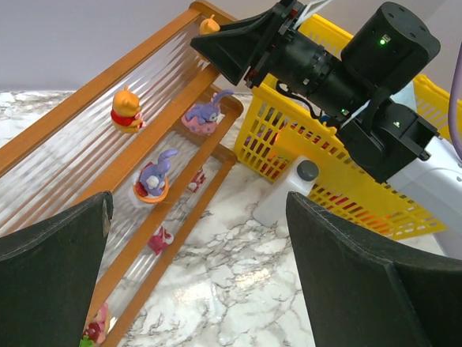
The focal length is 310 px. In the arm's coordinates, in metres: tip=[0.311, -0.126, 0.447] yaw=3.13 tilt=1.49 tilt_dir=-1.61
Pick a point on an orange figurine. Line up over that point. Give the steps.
Orange figurine: at (125, 113)
Spot straight below the gripper: (132, 320)
Offset right in the image ≈ -0.049 m
Offset up in the image ≈ 0.140 m
Image right, in the arm's axes = (cos(yaw), sin(yaw)) = (cos(3.13), sin(3.13)) = (-1.000, 0.012)
Image up, in the arm's axes = (-sin(yaw), cos(yaw)) = (-0.012, -1.000)
Move = offset right × image right + offset up × image up = -0.049 × (-1.000, 0.012) + 0.140 × (-0.012, -1.000) = (0.047, -0.141) m
Target = tip + move = (0.311, -0.126) + (0.047, -0.141) = (0.358, -0.267) m
Distance to move = √(0.047² + (-0.141)²) = 0.149 m
Lined up before moving (within 0.02 m)? 0.149 ≥ 0.02, so no
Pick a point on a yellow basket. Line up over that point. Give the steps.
Yellow basket: at (278, 133)
Spot straight below the gripper: (132, 320)
Offset right in the image ≈ 0.211 m
Offset up in the image ≈ 0.297 m
Image right, in the arm's axes = (cos(yaw), sin(yaw)) = (cos(3.13), sin(3.13)) = (-1.000, 0.012)
Image up, in the arm's axes = (-sin(yaw), cos(yaw)) = (-0.012, -1.000)
Move = offset right × image right + offset up × image up = 0.211 × (-1.000, 0.012) + 0.297 × (-0.012, -1.000) = (-0.215, -0.294) m
Target = tip + move = (0.311, -0.126) + (-0.215, -0.294) = (0.096, -0.420) m
Distance to move = √((-0.215)² + (-0.294)²) = 0.364 m
Lined up before moving (within 0.02 m)? 0.364 ≥ 0.02, so no
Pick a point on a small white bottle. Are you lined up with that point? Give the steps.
Small white bottle: at (299, 179)
Spot straight below the gripper: (132, 320)
Offset right in the image ≈ 0.237 m
Offset up in the image ≈ 0.203 m
Image right, in the arm's axes = (cos(yaw), sin(yaw)) = (cos(3.13), sin(3.13)) = (-1.000, 0.012)
Image up, in the arm's axes = (-sin(yaw), cos(yaw)) = (-0.012, -1.000)
Move = offset right × image right + offset up × image up = 0.237 × (-1.000, 0.012) + 0.203 × (-0.012, -1.000) = (-0.239, -0.200) m
Target = tip + move = (0.311, -0.126) + (-0.239, -0.200) = (0.072, -0.326) m
Distance to move = √((-0.239)² + (-0.200)²) = 0.312 m
Lined up (within 0.02 m)? 0.312 ≥ 0.02, so no
